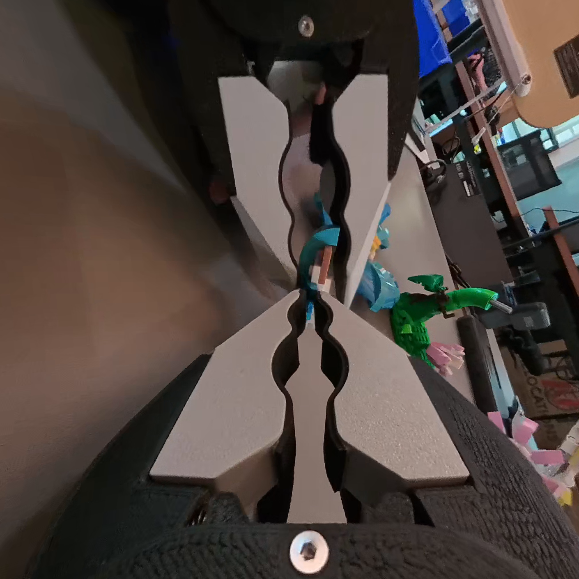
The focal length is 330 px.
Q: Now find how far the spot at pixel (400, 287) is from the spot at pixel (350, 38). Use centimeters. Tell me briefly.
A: Around 23.1 cm, point to point.
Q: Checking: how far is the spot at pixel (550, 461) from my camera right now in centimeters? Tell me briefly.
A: It's 19.2 cm away.
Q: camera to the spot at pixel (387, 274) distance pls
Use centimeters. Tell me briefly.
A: Looks like 26.6 cm.
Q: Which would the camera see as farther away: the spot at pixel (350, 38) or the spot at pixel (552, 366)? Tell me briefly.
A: That's the spot at pixel (552, 366).
